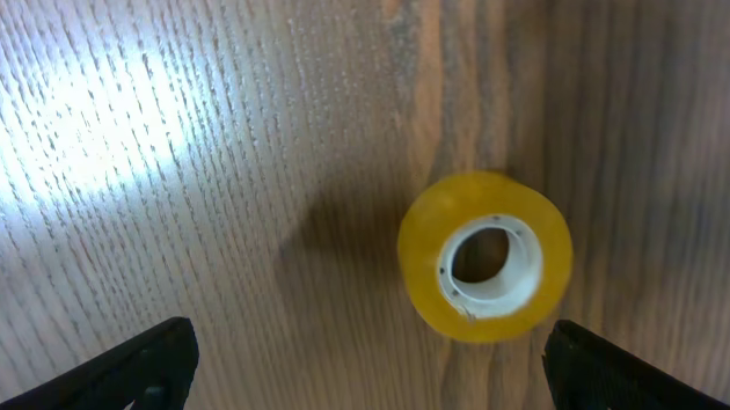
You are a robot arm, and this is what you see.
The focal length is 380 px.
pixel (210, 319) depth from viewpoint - 5.4 in
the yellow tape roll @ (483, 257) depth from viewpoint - 5.3 in
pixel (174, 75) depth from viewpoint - 4.4 in
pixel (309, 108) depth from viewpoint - 4.6 in
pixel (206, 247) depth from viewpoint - 5.0 in
